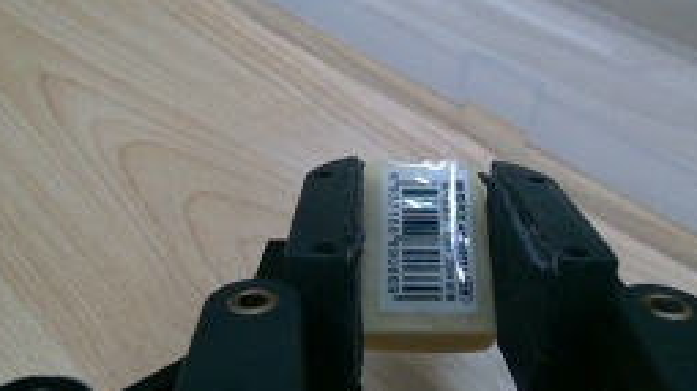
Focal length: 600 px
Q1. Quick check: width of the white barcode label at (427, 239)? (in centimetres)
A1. 1.5 cm.

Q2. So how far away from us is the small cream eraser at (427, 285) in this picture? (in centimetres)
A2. 9.4 cm.

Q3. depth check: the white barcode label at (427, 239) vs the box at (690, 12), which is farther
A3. The box.

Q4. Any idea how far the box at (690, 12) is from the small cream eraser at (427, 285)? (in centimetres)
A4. 14.8 cm.

